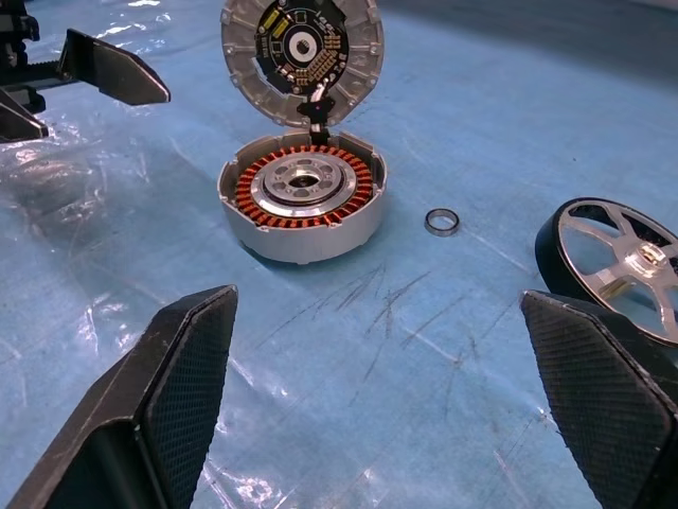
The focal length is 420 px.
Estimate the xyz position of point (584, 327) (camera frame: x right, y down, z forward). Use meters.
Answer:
(0.048, 0.013, 0.080)

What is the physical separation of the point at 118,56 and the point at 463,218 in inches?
8.43

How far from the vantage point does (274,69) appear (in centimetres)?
24.1

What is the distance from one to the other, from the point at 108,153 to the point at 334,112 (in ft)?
0.609

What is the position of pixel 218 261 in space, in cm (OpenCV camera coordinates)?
(-6.3, 0.2, 23.4)

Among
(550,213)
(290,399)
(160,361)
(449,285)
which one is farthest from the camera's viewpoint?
(550,213)

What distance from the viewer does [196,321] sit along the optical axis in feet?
0.260

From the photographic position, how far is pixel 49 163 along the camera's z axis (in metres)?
0.314

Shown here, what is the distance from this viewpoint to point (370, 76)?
0.241 m

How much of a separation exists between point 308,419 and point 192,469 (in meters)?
0.104

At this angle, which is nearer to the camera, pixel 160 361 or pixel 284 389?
pixel 160 361

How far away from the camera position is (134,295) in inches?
8.68

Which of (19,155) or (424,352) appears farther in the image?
(19,155)

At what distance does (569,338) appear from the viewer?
0.084 meters

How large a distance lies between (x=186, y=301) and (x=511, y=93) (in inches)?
14.02

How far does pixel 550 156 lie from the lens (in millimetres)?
288

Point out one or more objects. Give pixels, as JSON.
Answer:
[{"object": "small dark ring", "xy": [443, 222]}]

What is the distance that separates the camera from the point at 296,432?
0.168 m
